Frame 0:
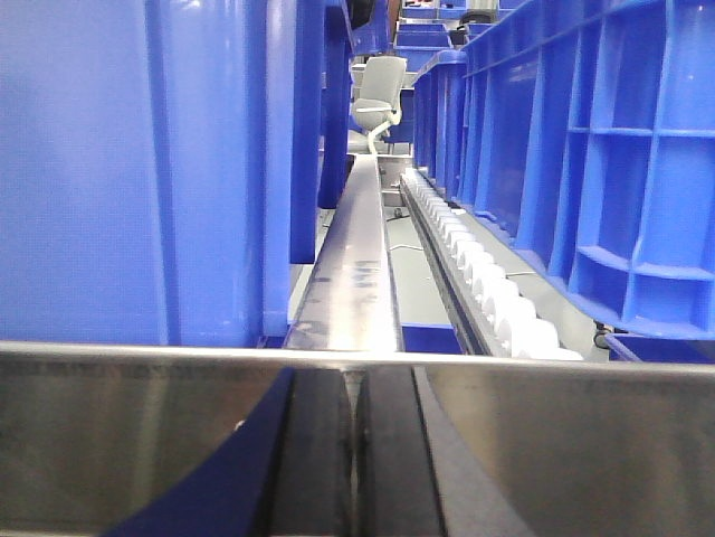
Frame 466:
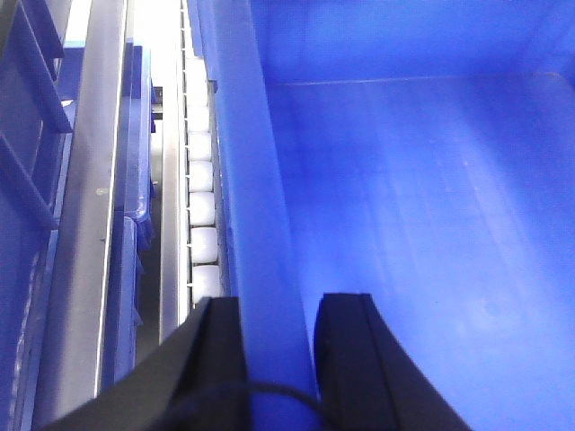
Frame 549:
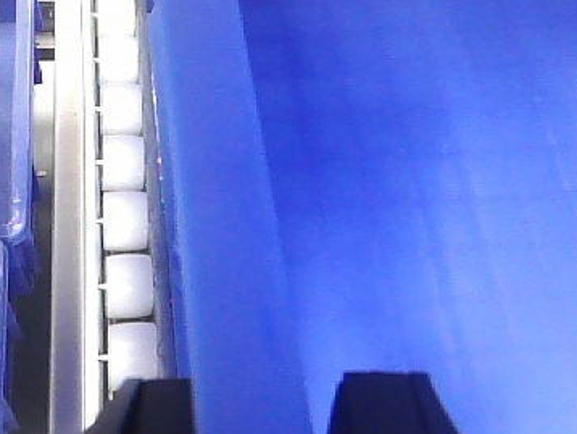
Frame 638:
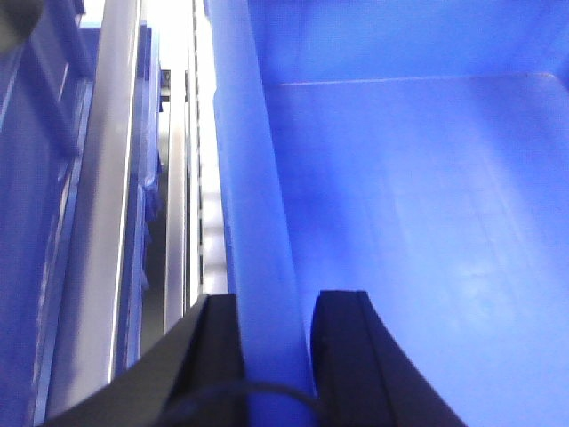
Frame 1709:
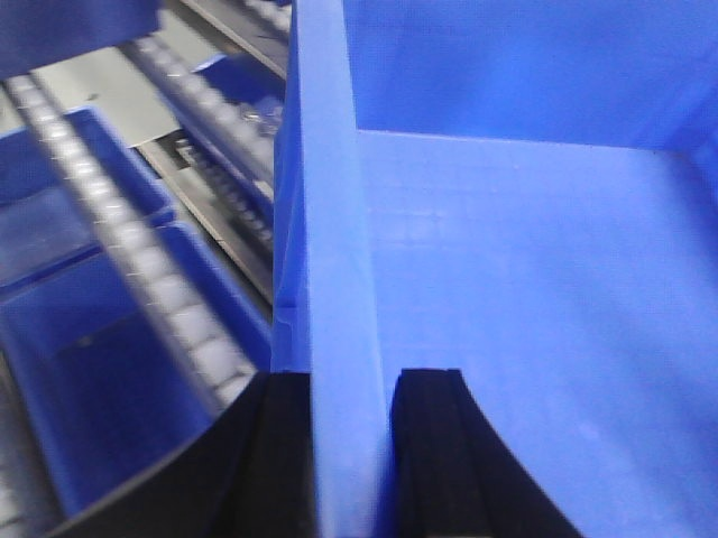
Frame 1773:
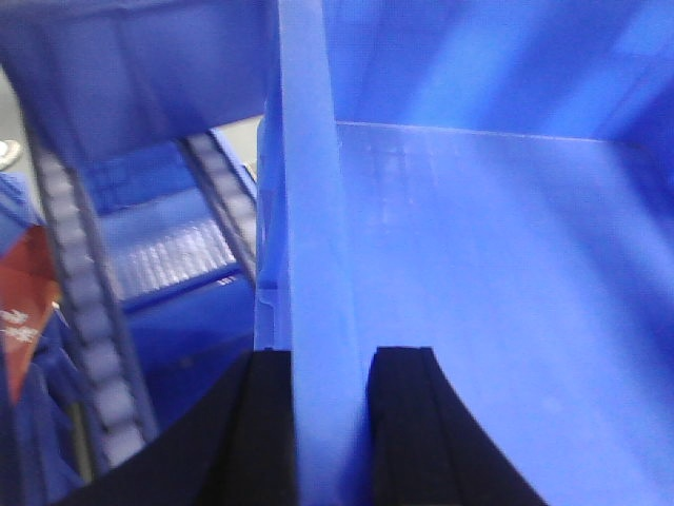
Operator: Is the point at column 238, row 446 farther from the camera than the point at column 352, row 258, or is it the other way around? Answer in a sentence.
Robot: The point at column 352, row 258 is more distant.
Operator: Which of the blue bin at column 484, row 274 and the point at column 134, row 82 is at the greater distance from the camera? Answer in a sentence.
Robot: The more distant is the point at column 134, row 82.
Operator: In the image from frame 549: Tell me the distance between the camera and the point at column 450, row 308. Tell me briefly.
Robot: About 28.3 cm from the camera.
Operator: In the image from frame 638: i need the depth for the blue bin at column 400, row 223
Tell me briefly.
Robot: 31.0 cm from the camera.
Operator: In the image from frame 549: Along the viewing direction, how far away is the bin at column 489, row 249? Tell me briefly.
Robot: 30.5 cm from the camera.
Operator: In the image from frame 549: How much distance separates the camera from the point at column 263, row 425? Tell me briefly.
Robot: 10.1 cm, roughly.
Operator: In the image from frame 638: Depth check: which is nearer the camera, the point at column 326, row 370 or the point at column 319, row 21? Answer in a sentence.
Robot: The point at column 326, row 370 is closest.
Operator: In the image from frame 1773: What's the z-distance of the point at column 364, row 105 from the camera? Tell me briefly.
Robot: Roughly 37.5 cm from the viewpoint.
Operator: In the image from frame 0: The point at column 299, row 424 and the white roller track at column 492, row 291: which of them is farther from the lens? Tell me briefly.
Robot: Farther: the white roller track at column 492, row 291
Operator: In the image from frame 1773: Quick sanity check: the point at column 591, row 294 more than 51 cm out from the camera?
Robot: no
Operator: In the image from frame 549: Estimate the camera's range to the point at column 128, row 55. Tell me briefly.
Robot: Somewhere near 45.4 cm.
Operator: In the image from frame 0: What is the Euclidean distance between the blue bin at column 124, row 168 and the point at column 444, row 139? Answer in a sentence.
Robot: The distance is about 51.6 cm.
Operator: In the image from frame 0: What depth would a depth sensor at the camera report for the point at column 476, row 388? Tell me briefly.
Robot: Estimated at 18.3 cm.
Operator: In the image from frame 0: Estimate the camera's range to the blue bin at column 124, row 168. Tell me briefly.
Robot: 18.2 cm.
